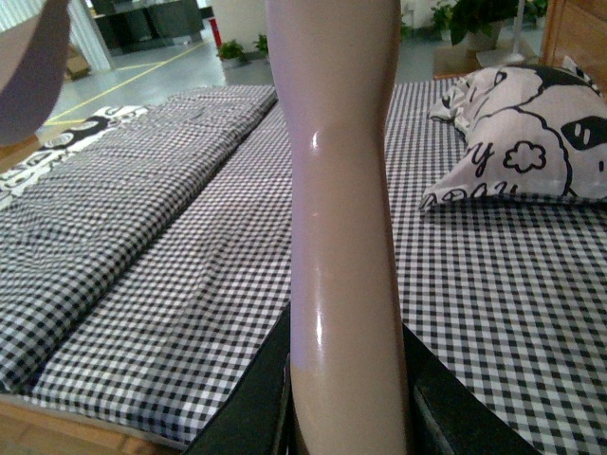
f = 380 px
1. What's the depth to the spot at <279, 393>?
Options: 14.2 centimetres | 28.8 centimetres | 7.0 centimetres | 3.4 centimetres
7.0 centimetres
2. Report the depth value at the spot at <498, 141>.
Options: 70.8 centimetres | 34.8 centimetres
70.8 centimetres
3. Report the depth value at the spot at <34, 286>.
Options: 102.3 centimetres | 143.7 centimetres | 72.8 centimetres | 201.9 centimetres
72.8 centimetres
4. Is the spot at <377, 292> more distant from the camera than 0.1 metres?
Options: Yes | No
No
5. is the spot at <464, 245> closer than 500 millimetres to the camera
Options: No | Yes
No
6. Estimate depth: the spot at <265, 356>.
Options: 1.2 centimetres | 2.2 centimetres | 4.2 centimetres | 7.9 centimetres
7.9 centimetres
